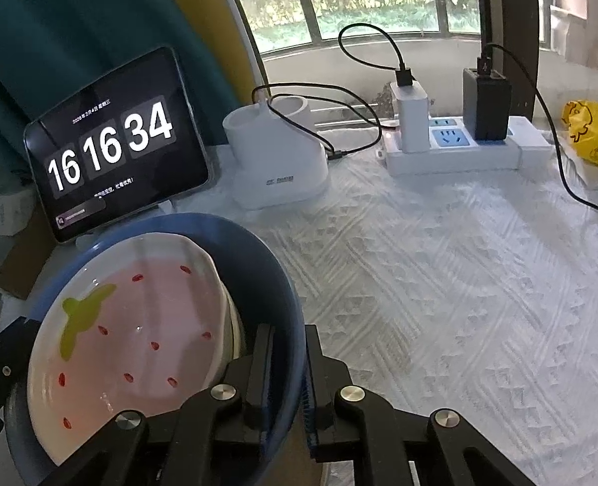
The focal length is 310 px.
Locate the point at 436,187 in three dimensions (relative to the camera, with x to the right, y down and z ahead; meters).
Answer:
(0.129, -0.052, 0.266)

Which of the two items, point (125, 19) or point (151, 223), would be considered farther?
point (125, 19)

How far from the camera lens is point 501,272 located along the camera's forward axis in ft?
0.639

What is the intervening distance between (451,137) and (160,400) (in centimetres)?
32.3

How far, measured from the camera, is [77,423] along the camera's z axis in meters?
0.100

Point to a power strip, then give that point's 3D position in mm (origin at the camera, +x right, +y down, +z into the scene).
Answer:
(454, 150), at (150, -89, 261)

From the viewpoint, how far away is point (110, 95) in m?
0.285

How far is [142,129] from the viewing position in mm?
302

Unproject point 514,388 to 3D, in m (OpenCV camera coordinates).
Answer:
(0.135, 0.088, 0.141)

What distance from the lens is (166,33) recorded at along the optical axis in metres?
0.256

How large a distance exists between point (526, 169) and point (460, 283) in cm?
16.9

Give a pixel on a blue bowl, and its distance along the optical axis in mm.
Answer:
(274, 275), 121 mm

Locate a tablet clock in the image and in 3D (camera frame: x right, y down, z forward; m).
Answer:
(116, 145), at (-0.213, -0.117, 0.304)

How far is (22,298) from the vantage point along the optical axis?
11.69 inches

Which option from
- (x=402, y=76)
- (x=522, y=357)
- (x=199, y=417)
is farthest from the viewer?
(x=402, y=76)

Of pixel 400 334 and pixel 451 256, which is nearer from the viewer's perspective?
pixel 400 334

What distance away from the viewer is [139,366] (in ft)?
0.457

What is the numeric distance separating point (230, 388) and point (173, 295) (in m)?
0.081

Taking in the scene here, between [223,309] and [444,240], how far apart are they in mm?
186

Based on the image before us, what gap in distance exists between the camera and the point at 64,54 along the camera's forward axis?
0.258m

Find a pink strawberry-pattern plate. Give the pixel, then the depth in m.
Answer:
[133,330], 0.148 m
